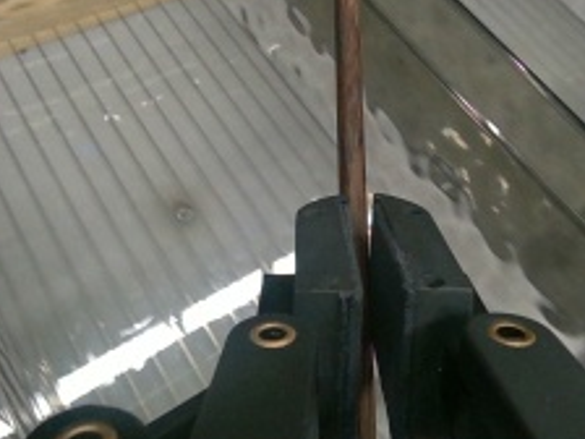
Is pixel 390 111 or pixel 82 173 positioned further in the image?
pixel 82 173

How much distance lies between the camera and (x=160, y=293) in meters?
0.212

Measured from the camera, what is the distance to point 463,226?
202 mm

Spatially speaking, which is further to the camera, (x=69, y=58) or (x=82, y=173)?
(x=69, y=58)

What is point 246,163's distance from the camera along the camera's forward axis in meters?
0.242

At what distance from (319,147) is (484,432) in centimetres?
19.3

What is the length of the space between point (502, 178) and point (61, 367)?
0.158m

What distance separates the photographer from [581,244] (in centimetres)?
16.0

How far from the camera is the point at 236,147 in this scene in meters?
0.245

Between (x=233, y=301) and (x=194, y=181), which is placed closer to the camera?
(x=233, y=301)

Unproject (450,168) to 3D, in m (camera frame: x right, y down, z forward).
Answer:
(0.054, -0.018, 0.194)

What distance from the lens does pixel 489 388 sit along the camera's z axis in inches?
2.49

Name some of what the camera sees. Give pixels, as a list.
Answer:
- thin brown stick (351, 90)

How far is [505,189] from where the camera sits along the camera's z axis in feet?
0.577

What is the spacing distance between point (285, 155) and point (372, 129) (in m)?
0.042

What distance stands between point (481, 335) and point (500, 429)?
0.013 m

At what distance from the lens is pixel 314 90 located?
26.2cm

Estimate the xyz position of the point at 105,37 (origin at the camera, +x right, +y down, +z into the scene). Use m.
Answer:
(-0.087, -0.085, 0.265)
